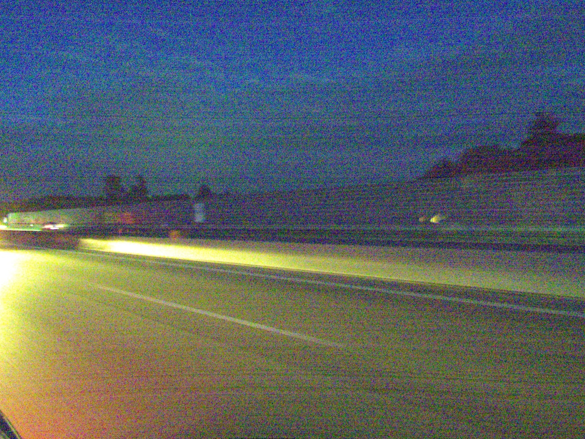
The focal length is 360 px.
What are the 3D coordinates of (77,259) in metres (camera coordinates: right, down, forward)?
(-9.49, 1.73, 15.54)

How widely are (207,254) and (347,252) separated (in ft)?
19.4

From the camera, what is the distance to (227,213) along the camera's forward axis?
1648 inches

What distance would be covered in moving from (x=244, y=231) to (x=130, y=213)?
26.6 m

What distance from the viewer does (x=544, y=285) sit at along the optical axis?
284 inches

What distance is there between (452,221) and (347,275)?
1966 cm

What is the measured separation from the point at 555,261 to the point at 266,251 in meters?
7.35

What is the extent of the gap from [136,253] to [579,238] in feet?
80.8

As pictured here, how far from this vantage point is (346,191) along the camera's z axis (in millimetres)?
32027

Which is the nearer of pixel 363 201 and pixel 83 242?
pixel 83 242

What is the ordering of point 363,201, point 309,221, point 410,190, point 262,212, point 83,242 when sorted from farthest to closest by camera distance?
point 262,212 > point 309,221 > point 363,201 > point 410,190 > point 83,242

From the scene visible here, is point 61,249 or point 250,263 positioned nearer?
point 250,263

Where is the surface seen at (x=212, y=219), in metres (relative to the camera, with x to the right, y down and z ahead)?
(-9.66, -0.04, 43.42)

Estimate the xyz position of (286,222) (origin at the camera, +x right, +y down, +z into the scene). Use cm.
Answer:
(-66, 35, 3626)

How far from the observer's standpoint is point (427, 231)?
2758cm

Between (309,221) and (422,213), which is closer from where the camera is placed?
(422,213)

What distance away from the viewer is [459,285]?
8.05 m

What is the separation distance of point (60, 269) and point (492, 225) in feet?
81.5

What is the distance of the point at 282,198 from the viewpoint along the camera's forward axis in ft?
120

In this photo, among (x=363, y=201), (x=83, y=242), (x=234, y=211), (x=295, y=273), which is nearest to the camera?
(x=295, y=273)

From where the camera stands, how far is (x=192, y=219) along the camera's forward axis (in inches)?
1812

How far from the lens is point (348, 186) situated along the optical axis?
31.8 meters

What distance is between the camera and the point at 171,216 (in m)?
49.0
